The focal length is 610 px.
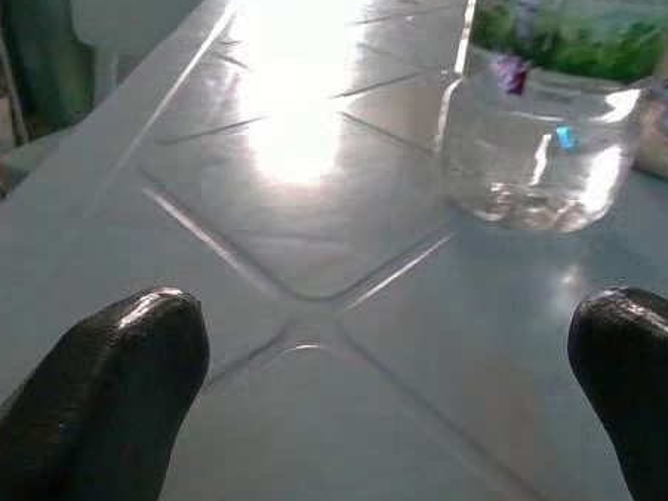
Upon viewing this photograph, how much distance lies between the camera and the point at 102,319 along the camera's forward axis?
3.20 inches

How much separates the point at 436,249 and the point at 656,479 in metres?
0.113

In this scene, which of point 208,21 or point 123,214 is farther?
point 208,21

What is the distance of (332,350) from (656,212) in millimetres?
149

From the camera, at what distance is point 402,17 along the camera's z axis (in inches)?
19.21

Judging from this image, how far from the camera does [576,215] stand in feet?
0.597

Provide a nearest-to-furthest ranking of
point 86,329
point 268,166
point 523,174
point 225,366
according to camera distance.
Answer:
point 86,329
point 225,366
point 523,174
point 268,166

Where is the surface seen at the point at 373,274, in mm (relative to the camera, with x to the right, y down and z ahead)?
(12, 7, 170)

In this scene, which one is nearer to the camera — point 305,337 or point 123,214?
point 305,337

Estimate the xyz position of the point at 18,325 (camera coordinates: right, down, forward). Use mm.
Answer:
(-75, 18, 142)

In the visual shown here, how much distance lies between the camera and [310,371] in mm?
135

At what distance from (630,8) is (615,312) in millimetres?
99

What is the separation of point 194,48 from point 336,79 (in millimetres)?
92

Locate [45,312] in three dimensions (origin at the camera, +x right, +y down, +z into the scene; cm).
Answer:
(-7.1, 1.5, 14.7)

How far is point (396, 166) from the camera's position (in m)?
0.234

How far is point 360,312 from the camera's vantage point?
0.155 m

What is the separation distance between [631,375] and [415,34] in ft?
1.314

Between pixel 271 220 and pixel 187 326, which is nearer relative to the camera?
pixel 187 326

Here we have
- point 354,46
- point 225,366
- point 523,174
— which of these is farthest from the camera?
point 354,46

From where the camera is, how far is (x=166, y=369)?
8.6 cm

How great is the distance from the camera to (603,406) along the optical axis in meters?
0.092

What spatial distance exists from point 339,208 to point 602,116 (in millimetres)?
85

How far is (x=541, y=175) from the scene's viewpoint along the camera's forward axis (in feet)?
0.579
